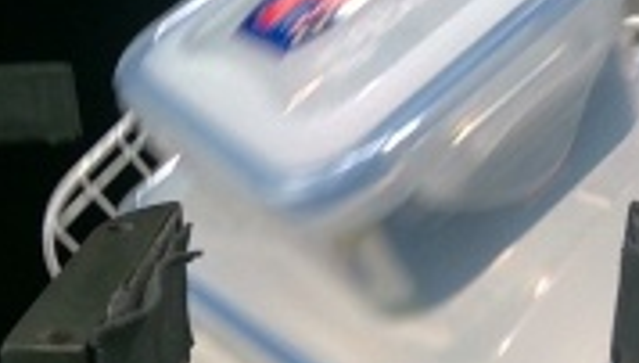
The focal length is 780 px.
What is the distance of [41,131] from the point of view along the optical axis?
0.861 feet

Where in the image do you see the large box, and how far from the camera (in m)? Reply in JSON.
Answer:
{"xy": [579, 325], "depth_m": 0.154}

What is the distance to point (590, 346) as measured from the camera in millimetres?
149

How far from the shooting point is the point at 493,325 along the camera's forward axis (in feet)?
0.54

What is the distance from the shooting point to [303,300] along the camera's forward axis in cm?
19.8

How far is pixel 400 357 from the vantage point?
170 millimetres

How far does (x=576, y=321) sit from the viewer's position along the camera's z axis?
0.508ft

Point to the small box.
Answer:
[385, 55]

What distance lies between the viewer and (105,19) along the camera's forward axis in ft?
3.93

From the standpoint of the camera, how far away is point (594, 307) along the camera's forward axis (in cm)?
15.6
